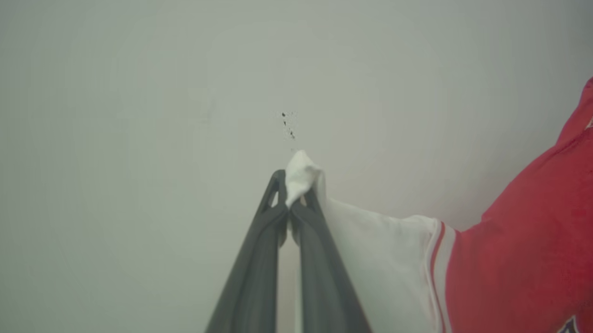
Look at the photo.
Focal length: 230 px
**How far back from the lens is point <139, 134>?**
About 29.1 cm.

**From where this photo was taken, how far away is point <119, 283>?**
27.8 cm, roughly.

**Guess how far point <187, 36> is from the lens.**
It's about 36.5 cm away.

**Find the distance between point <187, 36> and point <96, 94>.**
That's roughly 16.5 cm.

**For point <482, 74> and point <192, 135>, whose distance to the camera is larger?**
Point <482, 74> is further.

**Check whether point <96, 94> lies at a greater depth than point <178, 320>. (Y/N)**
Y.

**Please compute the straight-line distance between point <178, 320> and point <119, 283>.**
The distance is about 8.5 cm.

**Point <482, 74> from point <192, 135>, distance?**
The distance is about 48.8 cm.

